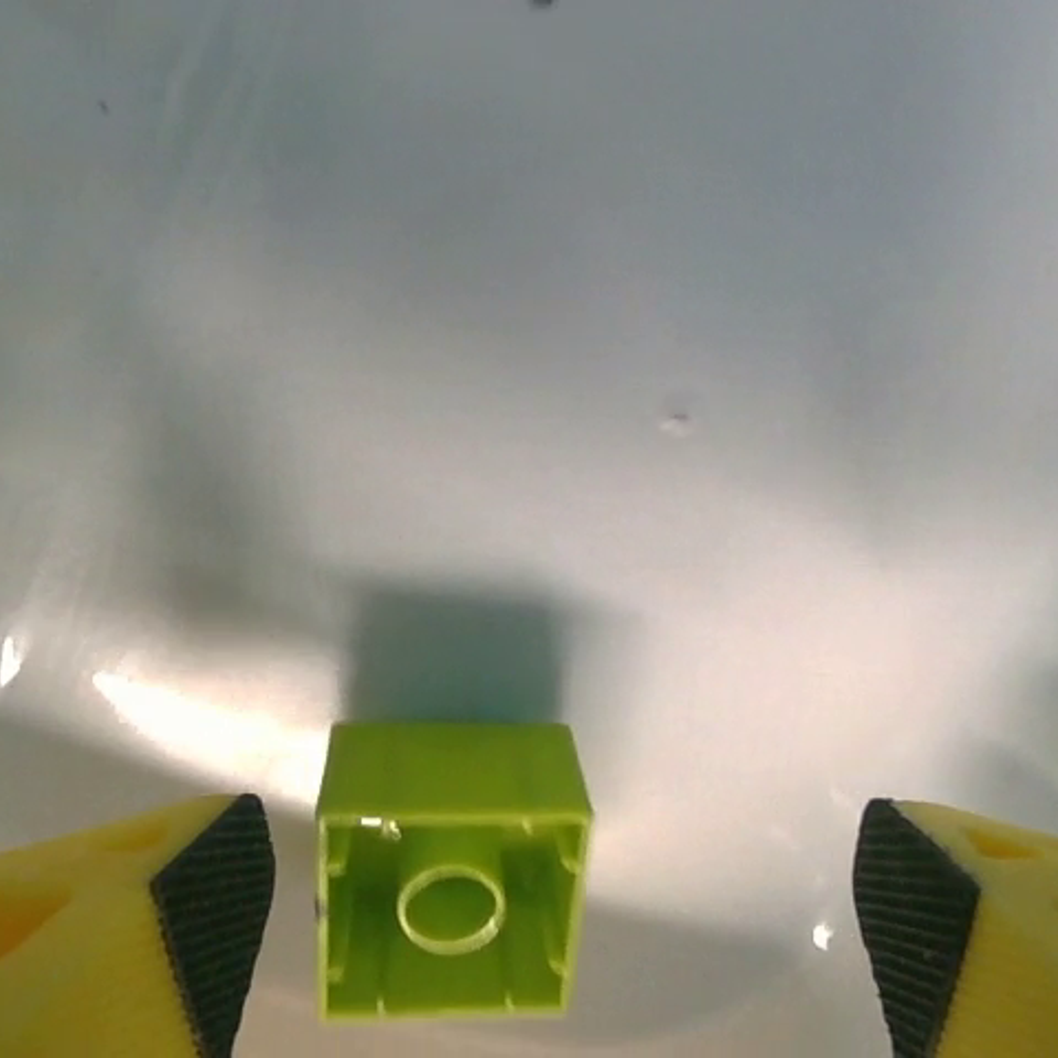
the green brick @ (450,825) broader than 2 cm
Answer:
yes
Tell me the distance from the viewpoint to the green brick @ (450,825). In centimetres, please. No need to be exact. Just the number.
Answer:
10
